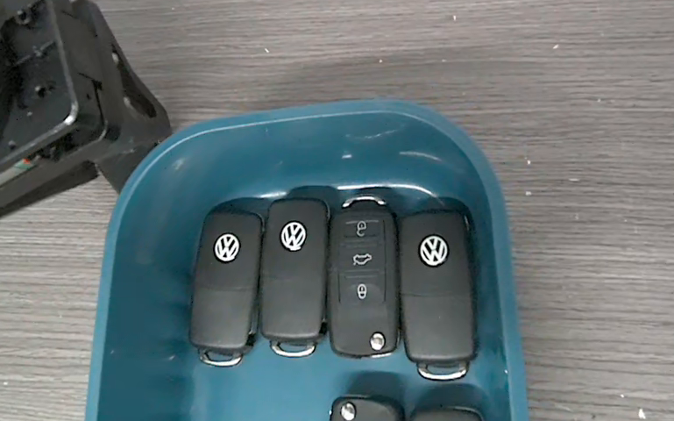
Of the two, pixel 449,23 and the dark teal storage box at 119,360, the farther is pixel 449,23.
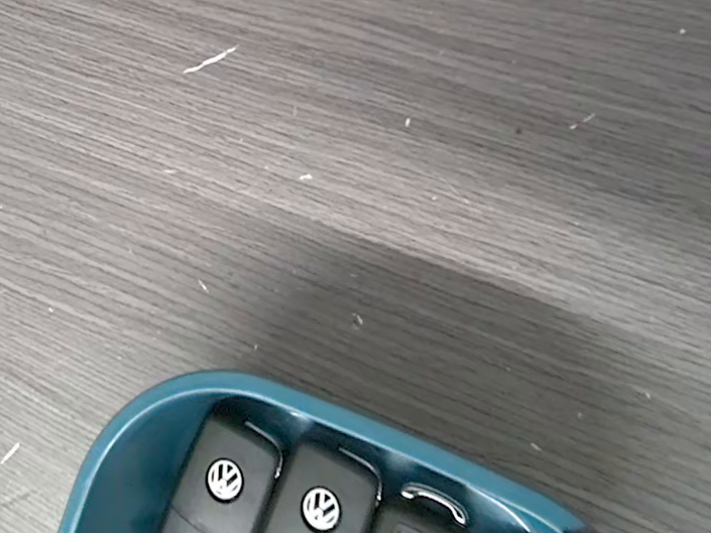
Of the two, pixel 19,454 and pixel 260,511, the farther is pixel 19,454.
